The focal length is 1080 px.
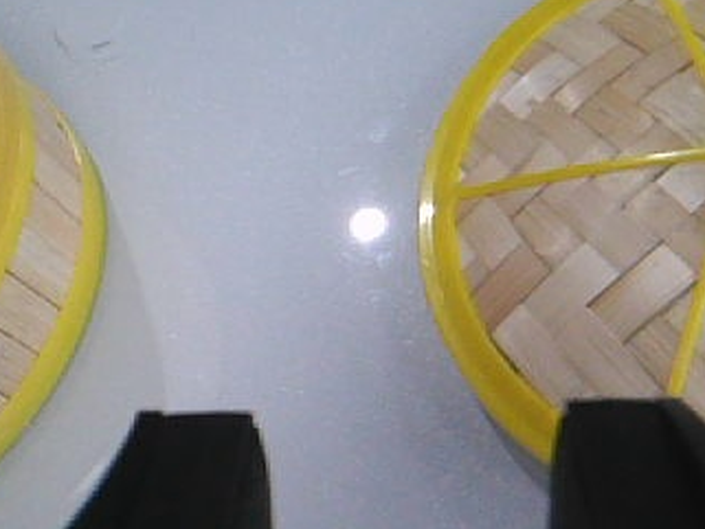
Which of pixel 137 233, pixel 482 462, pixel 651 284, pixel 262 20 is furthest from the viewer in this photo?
pixel 262 20

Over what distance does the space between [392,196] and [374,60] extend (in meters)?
0.07

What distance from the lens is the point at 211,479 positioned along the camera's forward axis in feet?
0.32

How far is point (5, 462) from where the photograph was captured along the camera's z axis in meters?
0.40

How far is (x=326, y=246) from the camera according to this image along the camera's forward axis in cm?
40.7

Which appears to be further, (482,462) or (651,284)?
(482,462)

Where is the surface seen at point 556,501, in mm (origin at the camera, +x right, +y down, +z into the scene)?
(20, 23, 108)

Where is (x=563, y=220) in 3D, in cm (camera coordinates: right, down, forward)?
(6.8, -1.4, 34.7)

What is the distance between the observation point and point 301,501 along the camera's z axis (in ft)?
1.20

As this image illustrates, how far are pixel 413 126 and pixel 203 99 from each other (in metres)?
0.10

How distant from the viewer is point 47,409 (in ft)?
1.34

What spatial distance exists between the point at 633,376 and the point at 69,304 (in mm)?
207

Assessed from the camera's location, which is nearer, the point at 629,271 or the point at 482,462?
the point at 629,271

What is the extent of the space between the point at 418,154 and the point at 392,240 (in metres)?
0.04

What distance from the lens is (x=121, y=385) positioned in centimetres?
40.5

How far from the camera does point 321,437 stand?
1.227 ft

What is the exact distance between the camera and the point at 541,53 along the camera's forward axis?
0.39 m

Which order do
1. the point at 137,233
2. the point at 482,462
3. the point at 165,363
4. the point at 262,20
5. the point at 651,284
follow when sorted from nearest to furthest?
1. the point at 651,284
2. the point at 482,462
3. the point at 165,363
4. the point at 137,233
5. the point at 262,20

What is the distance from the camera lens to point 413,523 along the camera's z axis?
35.2 centimetres

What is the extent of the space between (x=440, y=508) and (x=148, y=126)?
0.677 feet

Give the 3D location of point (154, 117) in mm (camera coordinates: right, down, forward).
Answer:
(-84, -62, 458)

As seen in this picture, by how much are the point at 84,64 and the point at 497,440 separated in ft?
0.84

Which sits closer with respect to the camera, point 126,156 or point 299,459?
point 299,459
